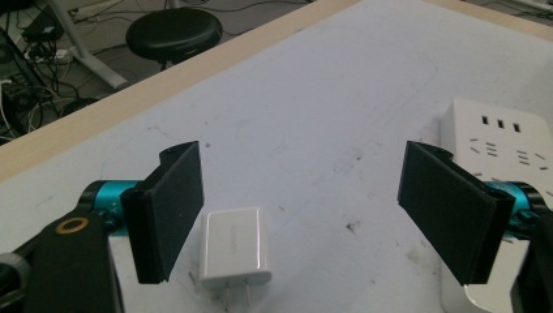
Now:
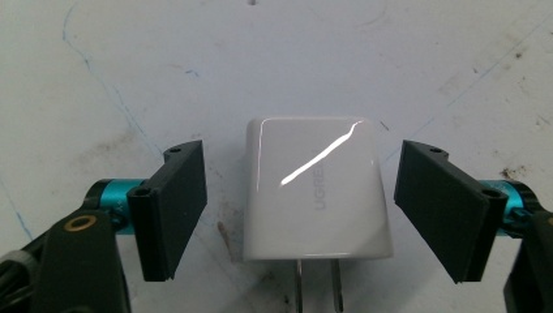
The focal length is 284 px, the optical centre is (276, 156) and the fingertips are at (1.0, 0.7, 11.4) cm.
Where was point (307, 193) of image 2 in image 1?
[229, 245]
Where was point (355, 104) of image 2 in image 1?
[264, 198]
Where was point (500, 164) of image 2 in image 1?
[345, 222]
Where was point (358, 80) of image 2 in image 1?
[267, 184]
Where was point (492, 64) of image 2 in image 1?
[343, 165]
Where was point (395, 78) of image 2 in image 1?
[288, 180]
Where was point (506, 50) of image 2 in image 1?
[352, 156]
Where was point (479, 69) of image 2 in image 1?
[336, 169]
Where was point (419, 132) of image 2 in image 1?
[301, 209]
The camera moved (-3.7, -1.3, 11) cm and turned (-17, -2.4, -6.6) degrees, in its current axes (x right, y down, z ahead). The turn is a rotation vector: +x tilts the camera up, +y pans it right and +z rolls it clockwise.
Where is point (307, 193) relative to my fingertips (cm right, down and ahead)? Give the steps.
Same point in image 1: (229, 245)
Lens distortion: small
Corrected for the turn = (229, 245) rotated by (17, 2.4, 6.6) degrees = (238, 153)
Shift in x = 238 − 307 = -69 px
Pixels from centre = 238 − 276 = -38 px
Depth = (focal length × move right − pixels from centre × move ahead) ÷ shift = (284 × (-3.7) − (-38) × 11) ÷ (-69) = (-1050.8 − (-418)) ÷ (-69) = -632.8 ÷ (-69) = 9.2 cm
Right of the camera = (x − centre x) × depth ÷ focal length = (307 − 276) × 9.2 ÷ 284 = 1.0 cm
Down from the camera = (y − centre y) × depth ÷ focal length = (193 − 156) × 9.2 ÷ 284 = 1.2 cm
Offset = (right, down, depth) − fingertips = (1.0, 1.2, 9.2) − (1.0, 0.7, 11.4) = (0.0, 0.5, -2.2) cm
Between the fingers? yes
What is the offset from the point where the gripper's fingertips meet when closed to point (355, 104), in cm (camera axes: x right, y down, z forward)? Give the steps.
Same point in image 1: (264, 198)
Lens distortion: small
Corrected for the turn = (264, 198) rotated by (17, 2.4, 6.6) degrees = (276, 112)
Shift in x = 276 − 355 = -79 px
Pixels from centre = 276 − 276 = 0 px
Depth = (focal length × move right − pixels from centre × move ahead) ÷ shift = (284 × (-3.7) − 0 × 11) ÷ (-79) = (-1050.8 − 0) ÷ (-79) = -1050.8 ÷ (-79) = 13.3 cm
Right of the camera = (x − centre x) × depth ÷ focal length = (355 − 276) × 13.3 ÷ 284 = 3.7 cm
Down from the camera = (y − centre y) × depth ÷ focal length = (104 − 156) × 13.3 ÷ 284 = -2.4 cm
Offset = (right, down, depth) − fingertips = (3.7, -2.4, 13.3) − (1.0, 0.7, 11.4) = (2.7, -3.1, 1.9) cm
Between the fingers? no
